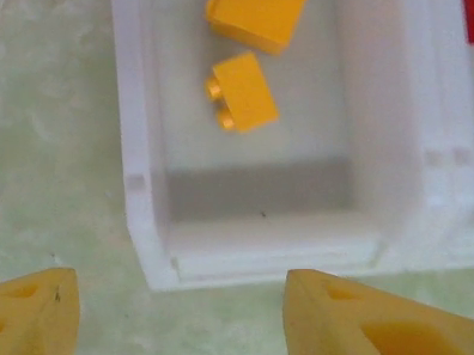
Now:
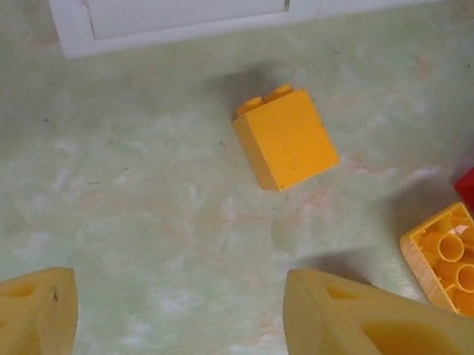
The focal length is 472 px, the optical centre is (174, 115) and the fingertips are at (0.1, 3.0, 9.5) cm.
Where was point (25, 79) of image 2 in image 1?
[109, 275]
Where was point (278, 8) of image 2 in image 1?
[364, 267]
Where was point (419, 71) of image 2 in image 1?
out of view
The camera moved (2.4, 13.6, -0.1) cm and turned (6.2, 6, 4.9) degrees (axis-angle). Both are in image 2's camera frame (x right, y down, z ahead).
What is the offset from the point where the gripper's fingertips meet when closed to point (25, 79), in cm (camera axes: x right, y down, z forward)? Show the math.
In image 1: (109, 275)
Lens distortion: small
Without the rotation = (109, 275) rotated by (-6.2, -6, -4.9) degrees = (71, 346)
Shift in y = 346 - 79 = 267 px
Pixels from centre = 346 - 115 = 231 px
Depth = (focal length * move down - pixels from centre * move ahead) / shift = (472 * 13.6 - 231 * (-0.1)) / 267 = (6419.2 - (-23.1)) / 267 = 6442.3 / 267 = 24.1 cm
Right of the camera = (x - centre x) * depth / focal length = (25 - 174) * 24.1 / 472 = -7.6 cm
Down from the camera = (y - centre y) * depth / focal length = (79 - 115) * 24.1 / 472 = -1.8 cm
From the fingertips = (right, down, depth) - fingertips = (-7.6, -1.8, 24.1) - (0.1, 3.0, 9.5) = (-7.7, -4.8, 14.6) cm
Would the fingertips close on that exact spot? no
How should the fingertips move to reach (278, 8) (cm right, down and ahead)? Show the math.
In image 1: (364, 267)
Lens distortion: small
Without the rotation = (364, 267) rotated by (-6.2, -6, -4.9) degrees = (329, 304)
Shift in y = 304 - 8 = 296 px
Pixels from centre = 304 - 115 = 189 px
Depth = (focal length * move down - pixels from centre * move ahead) / shift = (472 * 13.6 - 189 * (-0.1)) / 296 = (6419.2 - (-18.9)) / 296 = 6438.1 / 296 = 21.8 cm
Right of the camera = (x - centre x) * depth / focal length = (278 - 174) * 21.8 / 472 = 4.8 cm
Down from the camera = (y - centre y) * depth / focal length = (8 - 115) * 21.8 / 472 = -4.9 cm
From the fingertips = (right, down, depth) - fingertips = (4.8, -4.9, 21.8) - (0.1, 3.0, 9.5) = (4.7, -7.9, 12.3) cm
Would the fingertips close on that exact spot? no
